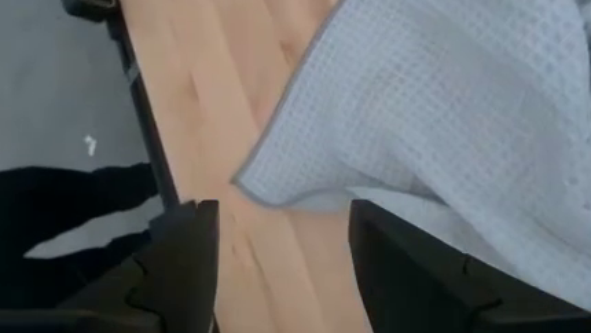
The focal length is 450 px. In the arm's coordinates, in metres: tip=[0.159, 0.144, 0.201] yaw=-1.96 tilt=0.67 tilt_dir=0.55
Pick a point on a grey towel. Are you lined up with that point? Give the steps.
Grey towel: at (500, 97)
Spot straight below the gripper: (438, 173)
Error right in the picture ~ 0.034 m
Error up in the picture ~ 0.045 m
Picture right, in the arm's axes = (cos(yaw), sin(yaw)) = (cos(-1.96), sin(-1.96)) = (-0.379, -0.925)
Picture up, in the arm's axes = (-sin(yaw), cos(yaw)) = (0.925, -0.379)
Move = error right * picture right + error up * picture up = 0.034 * (-0.379, -0.925) + 0.045 * (0.925, -0.379) = (0.029, -0.049) m
Goal = tip + move = (0.159, 0.144) + (0.029, -0.049) = (0.188, 0.095) m
Distance to move = sqrt(0.029**2 + (-0.049)**2) = 0.057 m
Lined up (within 0.02 m)? 0.057 >= 0.02, so no
